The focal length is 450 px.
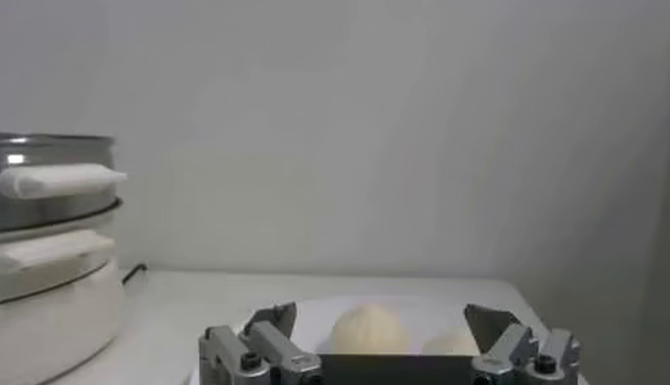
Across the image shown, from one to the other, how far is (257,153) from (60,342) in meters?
0.369

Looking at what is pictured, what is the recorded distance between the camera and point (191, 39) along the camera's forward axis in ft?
2.187

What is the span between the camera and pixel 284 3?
2.115ft

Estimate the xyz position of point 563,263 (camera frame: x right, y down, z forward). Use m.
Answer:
(0.348, 0.108, 0.658)

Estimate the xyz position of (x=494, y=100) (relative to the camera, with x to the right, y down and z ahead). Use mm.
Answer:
(228, -130, 633)

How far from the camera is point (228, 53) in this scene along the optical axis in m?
0.665

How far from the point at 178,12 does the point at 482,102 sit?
45.1 cm

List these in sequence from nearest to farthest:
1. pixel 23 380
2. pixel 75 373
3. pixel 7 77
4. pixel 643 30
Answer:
pixel 23 380, pixel 75 373, pixel 643 30, pixel 7 77

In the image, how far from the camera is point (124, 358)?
1.522 ft

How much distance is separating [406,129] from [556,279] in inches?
12.83

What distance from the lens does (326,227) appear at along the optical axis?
69.8 cm

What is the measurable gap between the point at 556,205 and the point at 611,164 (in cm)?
9.5

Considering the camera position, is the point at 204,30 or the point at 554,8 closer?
the point at 554,8

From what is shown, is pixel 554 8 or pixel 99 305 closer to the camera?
pixel 99 305

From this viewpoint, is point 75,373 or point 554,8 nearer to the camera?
point 75,373

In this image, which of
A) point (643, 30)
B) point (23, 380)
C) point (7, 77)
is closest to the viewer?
point (23, 380)

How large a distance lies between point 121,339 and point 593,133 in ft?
2.182

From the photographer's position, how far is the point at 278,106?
0.675 meters

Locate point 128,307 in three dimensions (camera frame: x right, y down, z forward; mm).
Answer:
(-266, 148, 588)

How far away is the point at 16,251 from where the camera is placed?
1.157ft

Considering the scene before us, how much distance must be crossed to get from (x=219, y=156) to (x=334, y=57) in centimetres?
22.9

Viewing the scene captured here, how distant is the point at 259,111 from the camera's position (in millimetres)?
679

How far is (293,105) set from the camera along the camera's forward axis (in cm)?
67.3
